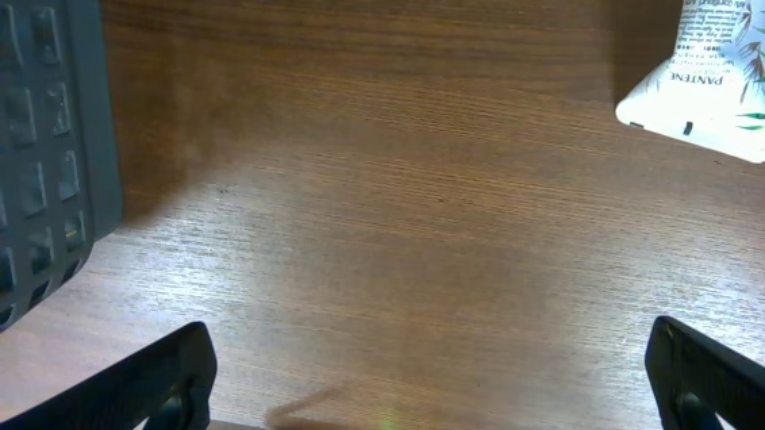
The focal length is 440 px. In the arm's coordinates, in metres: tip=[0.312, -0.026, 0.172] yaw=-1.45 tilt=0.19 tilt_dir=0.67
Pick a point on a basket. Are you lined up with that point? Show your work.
Basket: at (39, 148)
Spot straight below the gripper: (462, 157)
Error right in the image: about -0.209 m
Error up in the image: about 0.014 m
Image right, in the arm's axes = (cos(yaw), sin(yaw)) = (cos(-1.45), sin(-1.45)) = (0.121, -0.993)
Image up, in the arm's axes = (-sin(yaw), cos(yaw)) = (0.993, 0.121)
Move = error right * image right + error up * image up = -0.209 * (0.121, -0.993) + 0.014 * (0.993, 0.121) = (-0.011, 0.209) m
New position = tip + move = (0.312, -0.026) + (-0.011, 0.209) = (0.301, 0.183) m
Length of the move = sqrt((-0.011)^2 + 0.209^2) = 0.209 m
Lined up (within 0.02 m)? 0.209 >= 0.02, so no
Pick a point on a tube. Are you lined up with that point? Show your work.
Tube: at (715, 66)
Spot straight below the gripper: (462, 157)
Error right in the image: about 0.114 m
Error up in the image: about 0.057 m
Image right, in the arm's axes = (cos(yaw), sin(yaw)) = (cos(-1.45), sin(-1.45)) = (0.121, -0.993)
Image up, in the arm's axes = (-sin(yaw), cos(yaw)) = (0.993, 0.121)
Move = error right * image right + error up * image up = 0.114 * (0.121, -0.993) + 0.057 * (0.993, 0.121) = (0.070, -0.106) m
New position = tip + move = (0.312, -0.026) + (0.070, -0.106) = (0.382, -0.132) m
Length of the move = sqrt(0.070^2 + (-0.106)^2) = 0.127 m
Lined up (within 0.02 m)? 0.127 >= 0.02, so no
